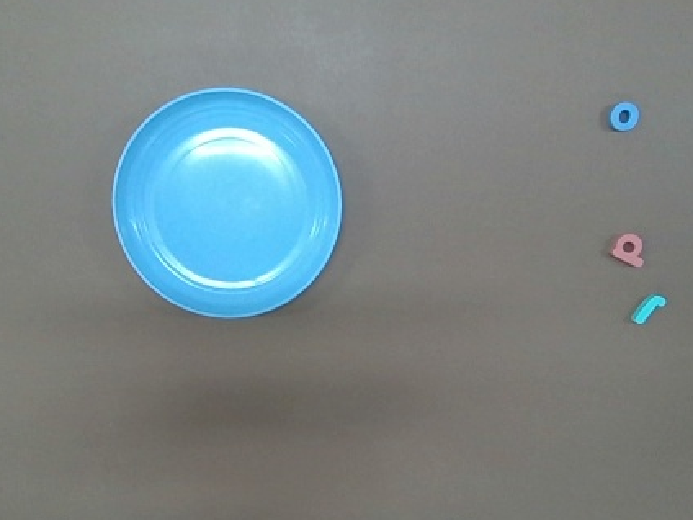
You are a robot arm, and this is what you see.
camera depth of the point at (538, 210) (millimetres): 594
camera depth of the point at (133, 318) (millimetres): 572
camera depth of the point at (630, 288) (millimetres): 614
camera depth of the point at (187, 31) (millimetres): 541
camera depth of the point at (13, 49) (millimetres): 528
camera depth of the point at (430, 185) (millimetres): 581
